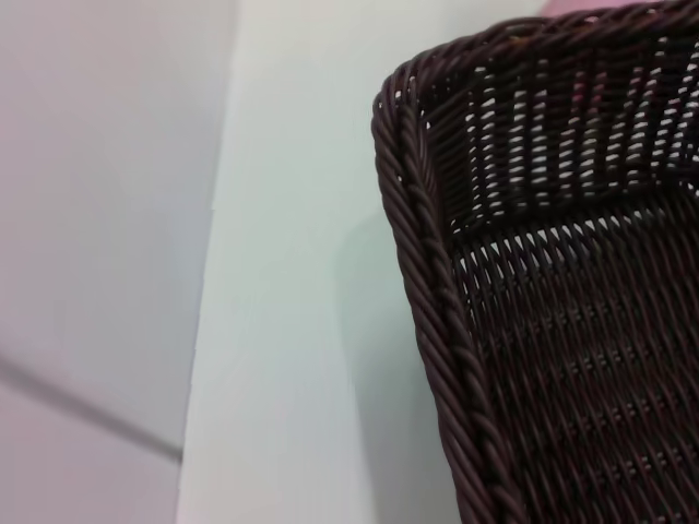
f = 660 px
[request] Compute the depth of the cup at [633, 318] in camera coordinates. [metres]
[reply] Not in frame.
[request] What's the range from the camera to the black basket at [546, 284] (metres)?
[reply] Approximately 0.366 metres.
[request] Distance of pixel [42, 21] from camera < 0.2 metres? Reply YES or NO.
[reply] NO.
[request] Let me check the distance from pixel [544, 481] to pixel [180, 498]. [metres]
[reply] Approximately 0.182 metres.
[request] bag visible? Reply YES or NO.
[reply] NO.
